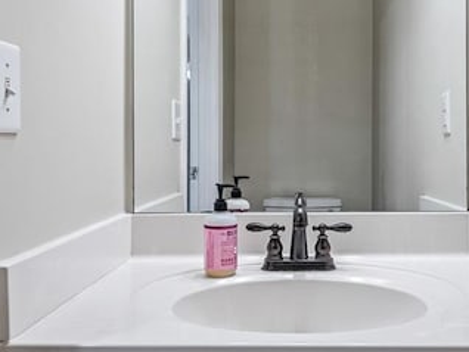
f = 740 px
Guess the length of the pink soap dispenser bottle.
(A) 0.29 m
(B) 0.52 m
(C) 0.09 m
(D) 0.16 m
D
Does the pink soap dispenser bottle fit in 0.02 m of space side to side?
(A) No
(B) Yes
A
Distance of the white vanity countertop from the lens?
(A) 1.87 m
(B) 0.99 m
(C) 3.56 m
B
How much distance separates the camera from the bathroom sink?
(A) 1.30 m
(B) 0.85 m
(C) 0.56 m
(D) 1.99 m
A
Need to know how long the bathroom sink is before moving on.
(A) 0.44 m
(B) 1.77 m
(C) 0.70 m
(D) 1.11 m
A
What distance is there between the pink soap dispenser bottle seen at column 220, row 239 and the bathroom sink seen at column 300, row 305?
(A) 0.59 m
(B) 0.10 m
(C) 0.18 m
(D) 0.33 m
C
